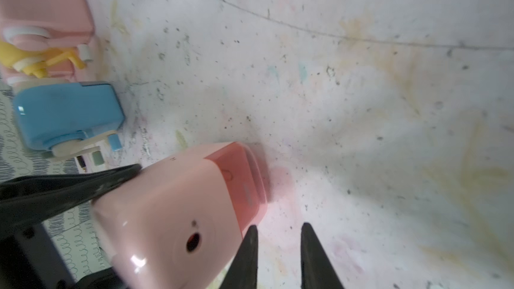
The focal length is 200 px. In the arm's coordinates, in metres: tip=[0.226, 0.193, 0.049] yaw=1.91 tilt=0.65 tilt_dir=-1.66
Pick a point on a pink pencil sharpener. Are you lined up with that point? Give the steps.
Pink pencil sharpener: pixel (175, 220)
Spot straight below the gripper: (312, 197)
Gap right in the picture ~ -0.037 m
Gap up in the picture ~ 0.009 m (measured in the arm's xy plane; from this camera angle, the point appears below the landing spot)
Picture right, in the arm's axes = (cos(yaw), sin(yaw)) = (cos(1.91), sin(1.91)) = (-0.333, 0.943)
Picture up, in the arm's axes = (-sin(yaw), cos(yaw)) = (-0.943, -0.333)
Move = gap right * picture right + gap up * picture up = -0.037 * (-0.333, 0.943) + 0.009 * (-0.943, -0.333) = (0.004, -0.038) m
Target = tip + move = (0.226, 0.193) + (0.004, -0.038) = (0.230, 0.155) m
Distance to move = sqrt(0.004**2 + (-0.038)**2) = 0.038 m
Lined up (within 0.02 m)? 0.038 >= 0.02, so no
